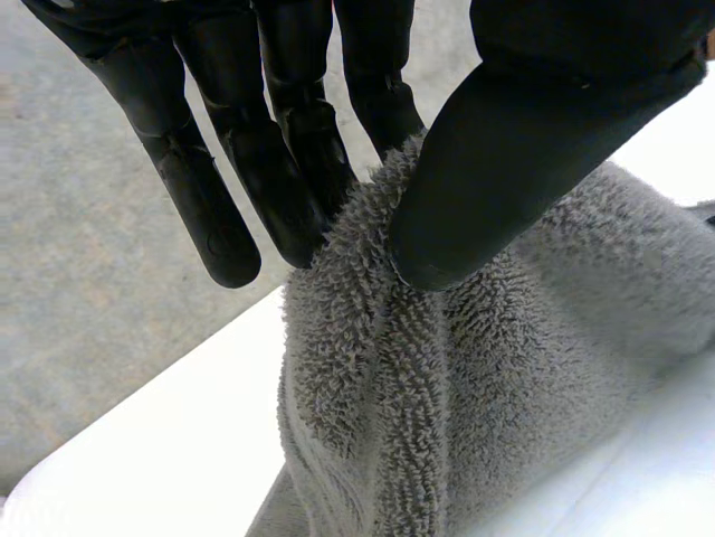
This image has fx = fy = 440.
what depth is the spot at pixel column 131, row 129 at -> 0.570 m.
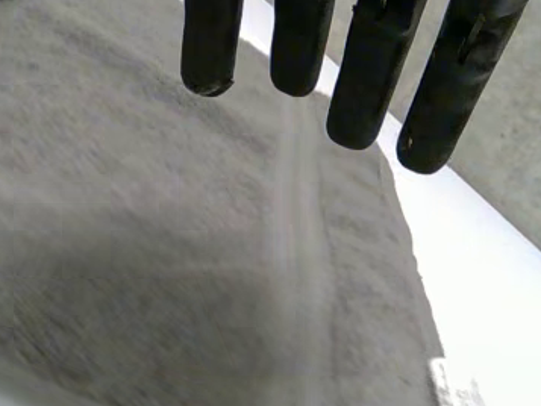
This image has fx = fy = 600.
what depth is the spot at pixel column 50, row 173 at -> 0.224 m.
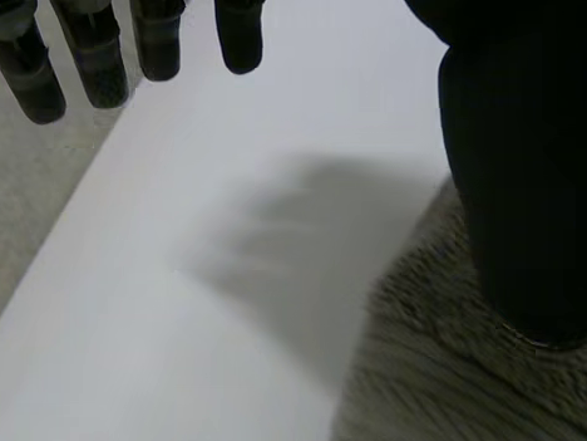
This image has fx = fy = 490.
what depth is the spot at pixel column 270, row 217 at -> 0.239 m.
